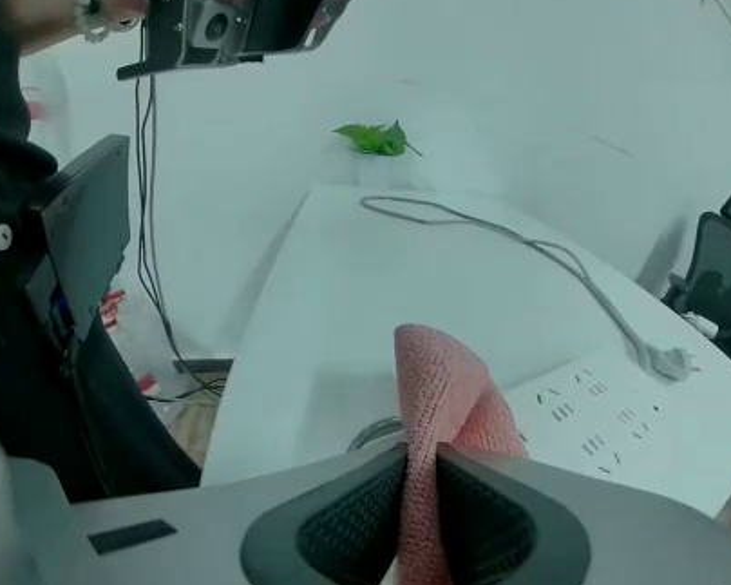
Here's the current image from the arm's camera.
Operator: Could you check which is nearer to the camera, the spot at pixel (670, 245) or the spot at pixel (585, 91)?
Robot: The spot at pixel (585, 91).
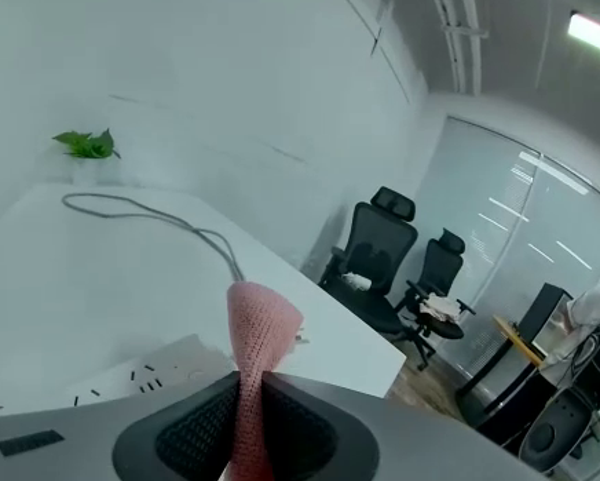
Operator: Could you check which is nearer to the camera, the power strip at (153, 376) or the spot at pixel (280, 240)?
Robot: The power strip at (153, 376).
